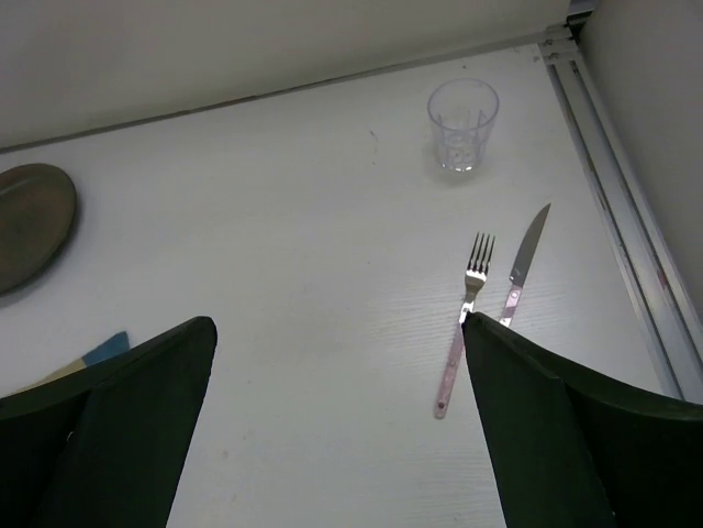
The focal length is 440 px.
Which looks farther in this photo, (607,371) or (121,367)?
(607,371)

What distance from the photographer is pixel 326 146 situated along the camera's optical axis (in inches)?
24.95

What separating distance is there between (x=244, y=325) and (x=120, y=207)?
0.30 m

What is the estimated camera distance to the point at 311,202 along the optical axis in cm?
59.6

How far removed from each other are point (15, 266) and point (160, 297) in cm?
26.2

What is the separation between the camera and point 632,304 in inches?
18.26

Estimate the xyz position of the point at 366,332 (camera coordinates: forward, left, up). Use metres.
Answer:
(0.505, -0.015, -0.076)

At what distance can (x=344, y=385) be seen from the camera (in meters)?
0.49

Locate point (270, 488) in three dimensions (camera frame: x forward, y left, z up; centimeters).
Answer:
(45.8, 8.8, -23.5)

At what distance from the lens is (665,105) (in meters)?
0.50

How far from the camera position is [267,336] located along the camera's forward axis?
52.7 cm

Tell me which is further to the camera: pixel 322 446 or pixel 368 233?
pixel 368 233

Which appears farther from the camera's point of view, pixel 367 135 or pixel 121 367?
pixel 367 135

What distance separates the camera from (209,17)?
0.60 metres

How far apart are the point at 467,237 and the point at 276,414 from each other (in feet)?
1.00

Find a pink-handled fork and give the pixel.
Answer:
(461, 318)

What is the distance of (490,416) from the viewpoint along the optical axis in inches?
4.79

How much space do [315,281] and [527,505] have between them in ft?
1.50

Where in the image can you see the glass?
[462, 123]

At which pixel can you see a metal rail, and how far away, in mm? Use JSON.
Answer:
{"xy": [615, 187], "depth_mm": 532}
